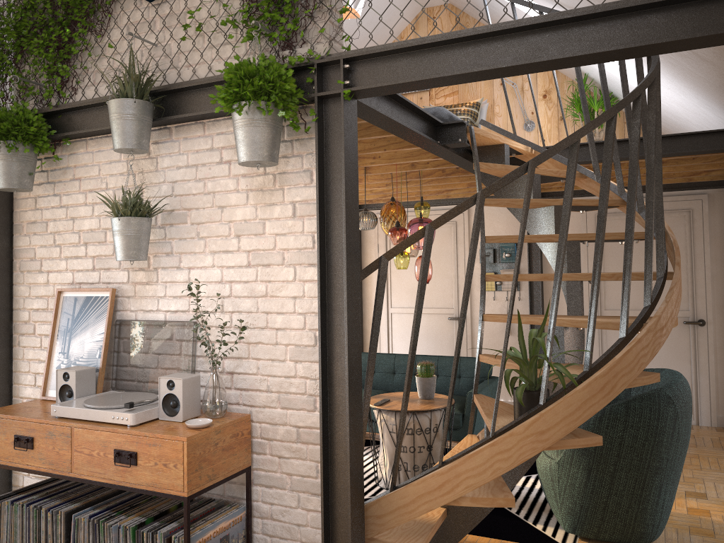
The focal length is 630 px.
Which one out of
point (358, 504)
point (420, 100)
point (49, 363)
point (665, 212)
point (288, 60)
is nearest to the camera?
point (358, 504)

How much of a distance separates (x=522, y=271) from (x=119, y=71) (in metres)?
4.99

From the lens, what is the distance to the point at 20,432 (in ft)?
9.41

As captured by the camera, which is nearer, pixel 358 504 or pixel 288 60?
pixel 358 504

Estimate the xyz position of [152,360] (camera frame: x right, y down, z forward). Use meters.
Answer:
(-1.04, 0.57, 3.11)

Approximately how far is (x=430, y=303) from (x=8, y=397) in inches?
190

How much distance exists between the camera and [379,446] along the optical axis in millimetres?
5694

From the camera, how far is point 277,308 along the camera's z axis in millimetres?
2835

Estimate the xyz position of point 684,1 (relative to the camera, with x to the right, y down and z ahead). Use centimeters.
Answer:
(109, -82, 211)

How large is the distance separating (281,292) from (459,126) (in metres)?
1.69

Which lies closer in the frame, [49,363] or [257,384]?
[257,384]

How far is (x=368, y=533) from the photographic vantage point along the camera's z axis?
275 centimetres

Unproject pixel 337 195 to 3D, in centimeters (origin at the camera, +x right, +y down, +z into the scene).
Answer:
(-10, -21, 267)

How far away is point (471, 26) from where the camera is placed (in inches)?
288

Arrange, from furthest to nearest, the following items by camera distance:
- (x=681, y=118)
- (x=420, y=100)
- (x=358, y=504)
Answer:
1. (x=420, y=100)
2. (x=681, y=118)
3. (x=358, y=504)

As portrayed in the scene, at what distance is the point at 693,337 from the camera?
247 inches

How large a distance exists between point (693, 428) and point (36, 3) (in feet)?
21.3

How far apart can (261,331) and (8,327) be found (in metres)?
1.73

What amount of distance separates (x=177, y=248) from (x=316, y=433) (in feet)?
3.73

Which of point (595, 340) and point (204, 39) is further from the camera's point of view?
point (595, 340)

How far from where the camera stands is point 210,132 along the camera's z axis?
119 inches

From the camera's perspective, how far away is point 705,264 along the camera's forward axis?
6240 millimetres

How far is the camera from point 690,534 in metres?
3.73
